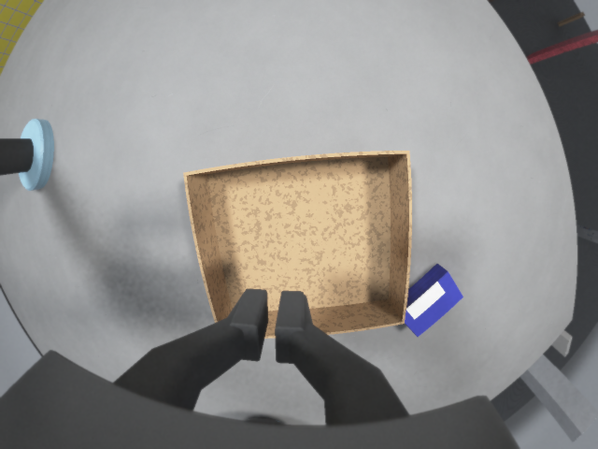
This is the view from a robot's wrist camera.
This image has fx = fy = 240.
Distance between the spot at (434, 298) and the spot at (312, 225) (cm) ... 11.9
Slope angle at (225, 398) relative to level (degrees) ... 0
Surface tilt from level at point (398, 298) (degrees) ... 90
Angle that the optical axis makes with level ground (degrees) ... 77
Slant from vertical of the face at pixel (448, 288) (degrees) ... 90
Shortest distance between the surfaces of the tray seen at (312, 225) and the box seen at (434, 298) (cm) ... 0.4
